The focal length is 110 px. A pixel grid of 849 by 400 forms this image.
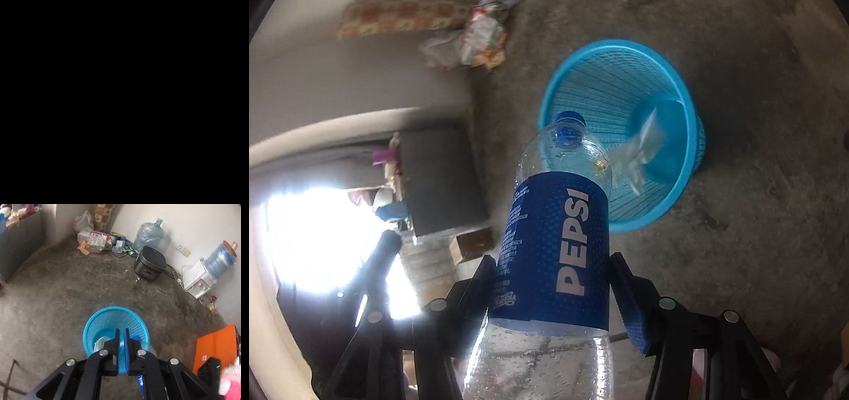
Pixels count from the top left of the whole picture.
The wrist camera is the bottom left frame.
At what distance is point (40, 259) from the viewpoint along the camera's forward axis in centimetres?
64.9

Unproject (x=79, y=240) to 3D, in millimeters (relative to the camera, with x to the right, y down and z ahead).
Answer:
(-398, -606, 849)

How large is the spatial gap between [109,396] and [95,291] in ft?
2.171

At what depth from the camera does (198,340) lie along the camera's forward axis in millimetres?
747

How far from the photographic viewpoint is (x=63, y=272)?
66.8cm

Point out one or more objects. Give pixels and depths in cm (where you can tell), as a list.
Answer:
- white water dispenser (198,281)
- blue mesh waste basket (89,328)
- black rice cooker (150,265): 72.5 cm
- grey cabinet (14,245)
- large water jug (150,235)
- crumpled clear plastic wrapper (100,343)

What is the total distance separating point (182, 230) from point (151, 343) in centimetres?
114.8

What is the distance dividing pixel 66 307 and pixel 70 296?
0.257ft

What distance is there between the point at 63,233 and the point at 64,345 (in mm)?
1055

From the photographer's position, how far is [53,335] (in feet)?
1.506

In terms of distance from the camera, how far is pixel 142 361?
0.219ft

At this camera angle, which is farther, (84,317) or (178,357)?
(178,357)

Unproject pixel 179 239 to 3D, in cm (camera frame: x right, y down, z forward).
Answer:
(65.4, -69.8, 87.4)

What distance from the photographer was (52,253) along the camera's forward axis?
0.722 m

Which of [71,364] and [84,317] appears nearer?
[71,364]

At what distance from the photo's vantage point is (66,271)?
682 mm

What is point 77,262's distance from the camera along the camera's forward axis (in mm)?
757

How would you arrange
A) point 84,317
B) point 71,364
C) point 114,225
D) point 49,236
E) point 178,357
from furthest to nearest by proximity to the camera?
point 114,225
point 49,236
point 178,357
point 84,317
point 71,364
